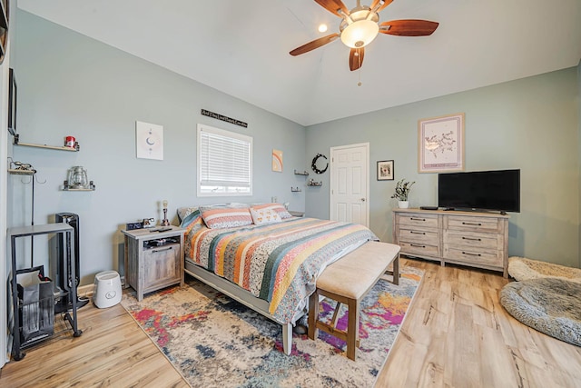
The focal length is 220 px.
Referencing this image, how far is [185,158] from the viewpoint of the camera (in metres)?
3.25

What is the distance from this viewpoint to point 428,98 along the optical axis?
3.94 metres

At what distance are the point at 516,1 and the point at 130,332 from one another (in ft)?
16.7

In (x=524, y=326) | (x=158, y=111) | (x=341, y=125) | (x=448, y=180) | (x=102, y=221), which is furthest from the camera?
(x=341, y=125)

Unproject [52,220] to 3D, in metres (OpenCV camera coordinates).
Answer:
(-2.39, 0.26, 2.21)

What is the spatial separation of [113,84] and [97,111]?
382mm

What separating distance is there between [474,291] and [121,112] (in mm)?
4681

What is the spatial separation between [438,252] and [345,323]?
2362mm

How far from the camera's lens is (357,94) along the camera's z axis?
4207mm

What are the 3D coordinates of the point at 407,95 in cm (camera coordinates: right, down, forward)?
(210, -177, 397)

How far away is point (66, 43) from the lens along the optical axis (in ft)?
7.47

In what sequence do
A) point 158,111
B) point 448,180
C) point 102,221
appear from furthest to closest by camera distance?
point 448,180 → point 158,111 → point 102,221

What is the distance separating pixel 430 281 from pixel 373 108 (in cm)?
328

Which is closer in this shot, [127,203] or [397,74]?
[127,203]

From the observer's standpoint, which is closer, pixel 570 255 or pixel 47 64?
pixel 47 64

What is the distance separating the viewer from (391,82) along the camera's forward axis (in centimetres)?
376

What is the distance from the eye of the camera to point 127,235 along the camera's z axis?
94.8 inches

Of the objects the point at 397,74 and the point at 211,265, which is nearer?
the point at 211,265

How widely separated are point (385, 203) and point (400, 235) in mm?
827

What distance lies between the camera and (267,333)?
1792 millimetres

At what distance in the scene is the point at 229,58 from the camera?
3145mm

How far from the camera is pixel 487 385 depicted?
4.35 ft

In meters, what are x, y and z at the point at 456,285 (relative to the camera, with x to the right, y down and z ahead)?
(2.05, 1.14, 2.73)
